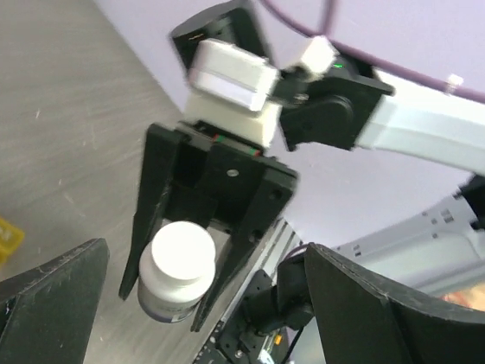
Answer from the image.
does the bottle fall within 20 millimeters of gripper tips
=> no
